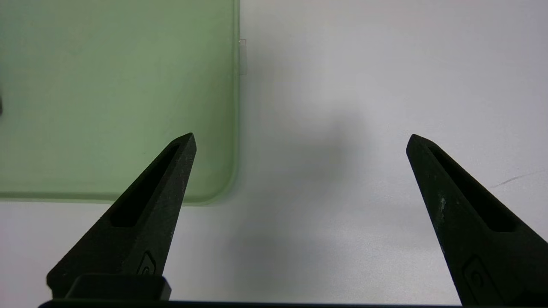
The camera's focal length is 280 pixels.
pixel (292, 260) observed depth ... 0.221 m
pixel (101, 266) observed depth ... 0.061 m
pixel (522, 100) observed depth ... 0.198 m
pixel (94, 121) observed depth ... 0.258 m
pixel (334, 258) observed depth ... 0.215 m
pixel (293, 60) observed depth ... 0.229 m
